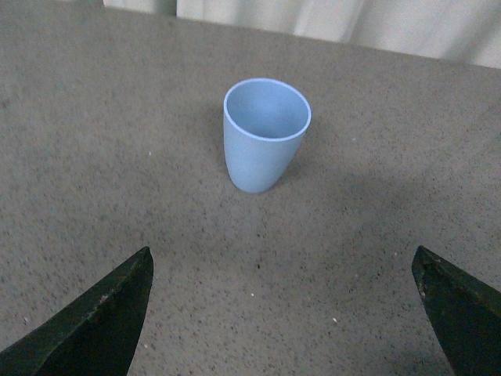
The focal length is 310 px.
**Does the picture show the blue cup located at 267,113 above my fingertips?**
yes

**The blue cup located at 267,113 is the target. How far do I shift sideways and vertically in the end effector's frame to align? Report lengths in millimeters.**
9mm right, then 23mm down

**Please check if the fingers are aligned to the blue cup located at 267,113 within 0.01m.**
no

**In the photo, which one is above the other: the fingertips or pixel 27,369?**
the fingertips

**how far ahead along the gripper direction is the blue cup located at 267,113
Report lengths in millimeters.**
about 249mm

